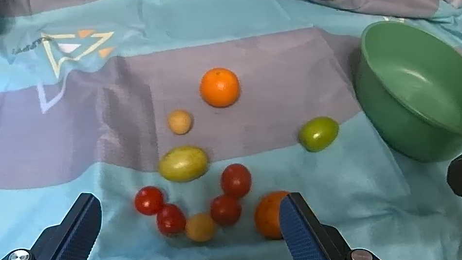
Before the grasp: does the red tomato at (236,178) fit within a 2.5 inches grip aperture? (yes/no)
yes
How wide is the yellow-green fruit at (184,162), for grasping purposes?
1.3 inches
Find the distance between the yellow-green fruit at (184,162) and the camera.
10.8 inches
